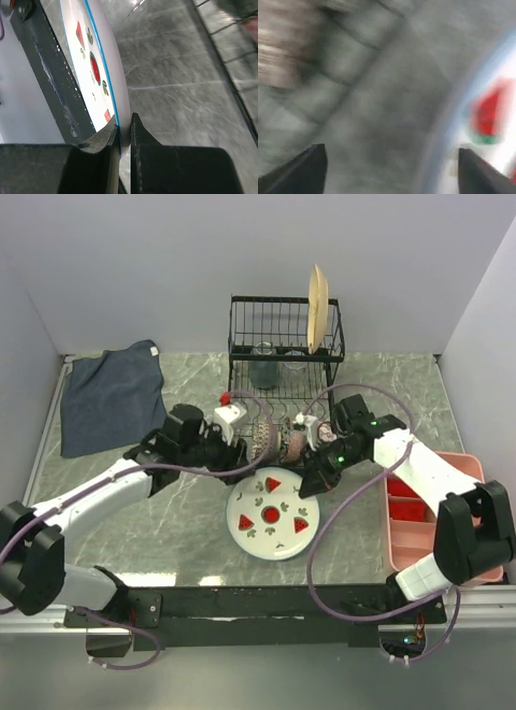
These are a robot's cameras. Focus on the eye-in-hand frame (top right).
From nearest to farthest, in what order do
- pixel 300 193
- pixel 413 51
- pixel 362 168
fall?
pixel 300 193, pixel 362 168, pixel 413 51

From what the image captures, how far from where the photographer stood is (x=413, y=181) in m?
0.29

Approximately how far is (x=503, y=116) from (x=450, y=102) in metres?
0.12

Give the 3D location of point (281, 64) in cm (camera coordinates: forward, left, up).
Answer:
(27.7, 7.7, 2.4)

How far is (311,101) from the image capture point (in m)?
0.29

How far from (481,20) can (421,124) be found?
0.11 m

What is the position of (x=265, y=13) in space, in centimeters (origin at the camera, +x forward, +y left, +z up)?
(27.0, 8.6, 5.9)

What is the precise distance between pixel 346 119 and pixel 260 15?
3.87 inches

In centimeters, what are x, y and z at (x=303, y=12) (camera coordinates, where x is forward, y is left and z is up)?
(28.9, 6.4, 6.5)

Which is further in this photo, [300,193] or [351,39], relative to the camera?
[351,39]

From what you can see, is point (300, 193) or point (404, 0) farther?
point (404, 0)

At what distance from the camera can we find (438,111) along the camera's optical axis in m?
0.31

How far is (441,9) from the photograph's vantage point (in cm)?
32.8

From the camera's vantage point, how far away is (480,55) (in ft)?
1.07

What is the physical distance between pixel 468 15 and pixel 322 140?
0.17 metres

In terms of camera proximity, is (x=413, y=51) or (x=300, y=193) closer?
(x=300, y=193)

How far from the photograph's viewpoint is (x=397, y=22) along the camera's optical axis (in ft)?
1.04

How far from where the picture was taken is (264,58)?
0.903ft

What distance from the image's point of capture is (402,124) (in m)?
0.30

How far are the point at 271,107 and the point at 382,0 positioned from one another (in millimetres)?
128

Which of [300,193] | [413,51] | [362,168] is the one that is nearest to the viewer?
[300,193]

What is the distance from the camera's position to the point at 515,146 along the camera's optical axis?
207 millimetres

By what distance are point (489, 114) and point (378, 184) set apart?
0.13 metres
